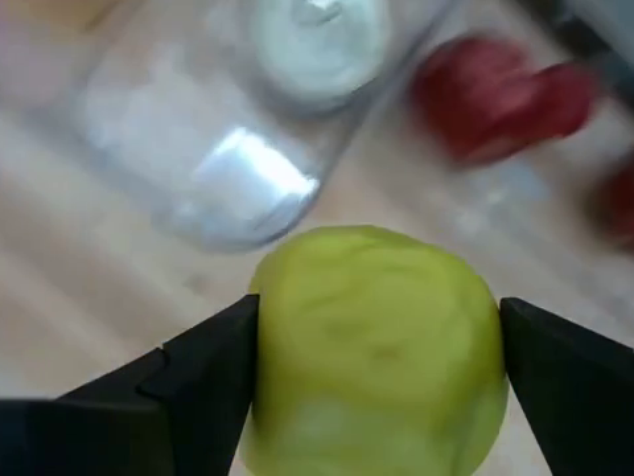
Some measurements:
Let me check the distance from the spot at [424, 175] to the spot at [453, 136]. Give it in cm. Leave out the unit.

6.5

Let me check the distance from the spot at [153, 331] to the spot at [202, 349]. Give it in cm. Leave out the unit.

21.0

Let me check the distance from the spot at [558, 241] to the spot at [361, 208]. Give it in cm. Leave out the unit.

14.9

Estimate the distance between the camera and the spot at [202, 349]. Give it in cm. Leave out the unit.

7.6

